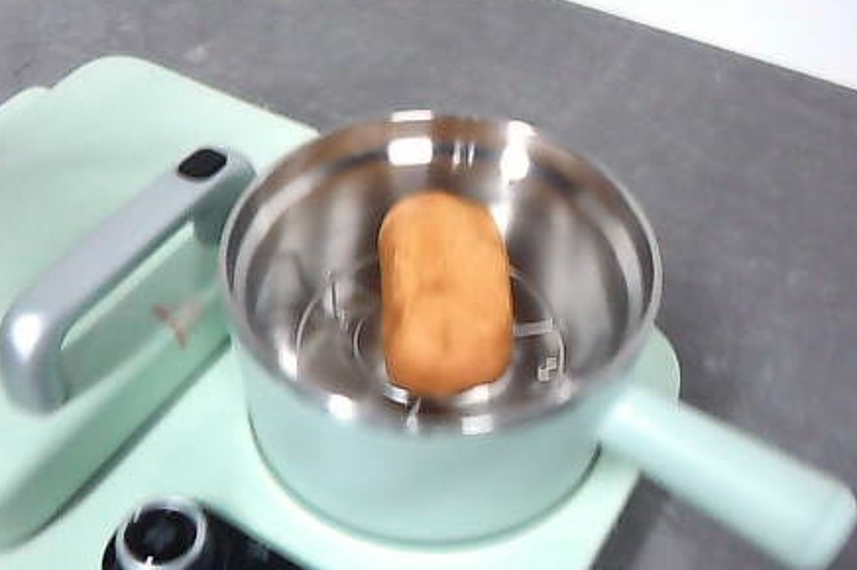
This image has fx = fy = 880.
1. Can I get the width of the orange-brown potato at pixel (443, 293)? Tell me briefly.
My estimate is 48 millimeters.
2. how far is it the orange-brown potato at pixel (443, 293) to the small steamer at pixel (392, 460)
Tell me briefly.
I get 63 millimeters.
